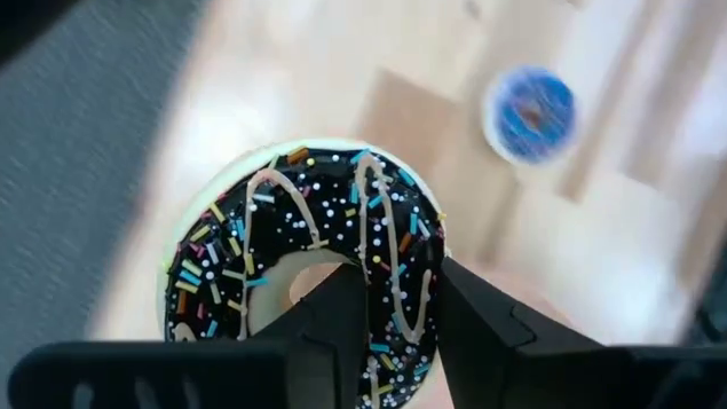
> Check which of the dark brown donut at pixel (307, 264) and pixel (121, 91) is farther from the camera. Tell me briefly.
Pixel (121, 91) lies farther out.
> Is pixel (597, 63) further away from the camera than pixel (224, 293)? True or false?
true
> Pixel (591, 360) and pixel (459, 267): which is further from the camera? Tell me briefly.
That's pixel (459, 267).
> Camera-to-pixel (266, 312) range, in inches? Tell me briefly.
I'd estimate 3.7 inches.
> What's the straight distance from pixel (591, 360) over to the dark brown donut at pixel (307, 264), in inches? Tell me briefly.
roughly 2.6 inches
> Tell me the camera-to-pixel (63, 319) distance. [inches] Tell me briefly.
Roughly 7.8 inches.
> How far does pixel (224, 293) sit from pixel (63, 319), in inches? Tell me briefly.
About 6.7 inches apart.
